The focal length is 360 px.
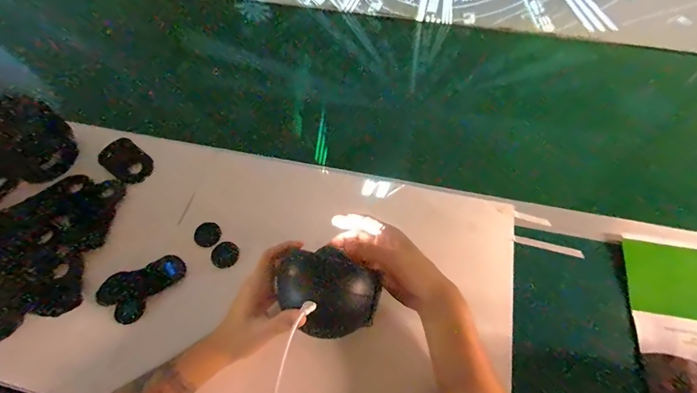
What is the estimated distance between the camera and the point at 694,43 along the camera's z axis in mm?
683

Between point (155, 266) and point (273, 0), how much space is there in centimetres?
60.8

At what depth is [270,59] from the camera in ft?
2.859

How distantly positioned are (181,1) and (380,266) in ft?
2.557

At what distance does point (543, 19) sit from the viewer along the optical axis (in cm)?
69.3

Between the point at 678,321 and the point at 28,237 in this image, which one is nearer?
the point at 678,321

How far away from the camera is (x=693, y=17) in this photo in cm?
64.0

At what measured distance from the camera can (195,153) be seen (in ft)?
1.878

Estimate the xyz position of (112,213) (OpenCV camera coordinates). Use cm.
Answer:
(-35.5, 2.6, 53.9)

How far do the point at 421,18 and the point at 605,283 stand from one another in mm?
584

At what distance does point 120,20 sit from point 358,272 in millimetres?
880

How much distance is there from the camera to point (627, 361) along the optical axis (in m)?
0.427

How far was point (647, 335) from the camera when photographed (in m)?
0.445

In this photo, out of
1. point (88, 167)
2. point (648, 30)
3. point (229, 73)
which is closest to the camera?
point (88, 167)

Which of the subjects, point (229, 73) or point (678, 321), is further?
point (229, 73)

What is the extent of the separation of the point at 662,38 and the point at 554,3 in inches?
8.93

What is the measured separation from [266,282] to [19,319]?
350mm

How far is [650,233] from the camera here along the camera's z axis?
494mm

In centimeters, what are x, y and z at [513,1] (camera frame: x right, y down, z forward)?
(31.2, -36.9, 68.0)

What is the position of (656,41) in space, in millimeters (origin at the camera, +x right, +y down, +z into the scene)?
(597, -300, 695)

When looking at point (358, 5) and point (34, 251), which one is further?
point (358, 5)

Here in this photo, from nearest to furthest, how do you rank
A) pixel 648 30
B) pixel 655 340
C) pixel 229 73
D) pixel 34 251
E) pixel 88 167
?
pixel 655 340 → pixel 34 251 → pixel 88 167 → pixel 648 30 → pixel 229 73

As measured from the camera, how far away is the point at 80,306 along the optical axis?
465 mm
